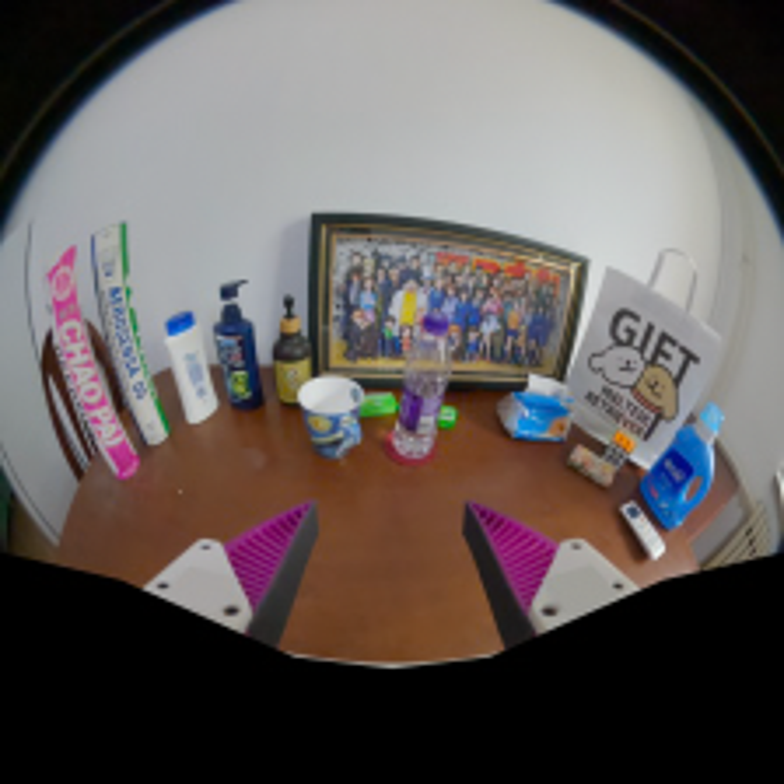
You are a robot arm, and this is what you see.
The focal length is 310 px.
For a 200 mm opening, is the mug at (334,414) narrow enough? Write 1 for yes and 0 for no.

1

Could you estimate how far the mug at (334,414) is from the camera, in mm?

Approx. 394 mm

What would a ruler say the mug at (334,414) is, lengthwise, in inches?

Approx. 4.8 in

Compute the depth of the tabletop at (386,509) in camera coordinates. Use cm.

Approx. 40.1 cm

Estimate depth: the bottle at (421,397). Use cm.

Approx. 40.7 cm

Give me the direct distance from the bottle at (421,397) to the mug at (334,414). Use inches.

Approx. 4.6 in

